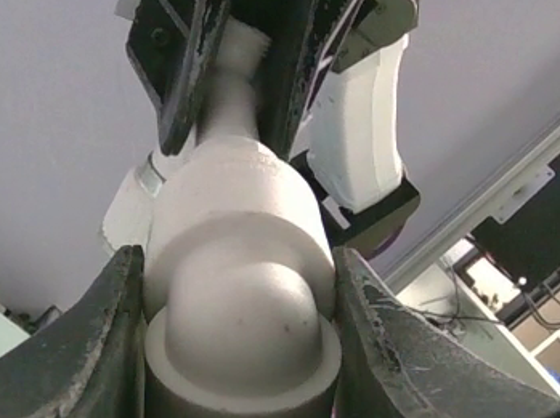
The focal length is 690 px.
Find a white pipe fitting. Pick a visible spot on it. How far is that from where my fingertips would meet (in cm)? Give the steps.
Where the fingertips would meet: at (248, 258), depth: about 14.9 cm
White pipe fitting: at (243, 343), depth: about 10.7 cm
Forward = object depth - fingertip depth = 10.7 - 14.9 = -4.2 cm
Right of the fingertips: about 0.0 cm
Down from the fingertips: about 0.8 cm
Total distance = sqrt(forward^2 + right^2 + down^2) = sqrt((-4.2)^2 + 0.0^2 + 0.8^2) = 4.3 cm
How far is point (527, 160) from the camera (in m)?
0.908
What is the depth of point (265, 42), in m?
0.235
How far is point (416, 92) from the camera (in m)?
0.882
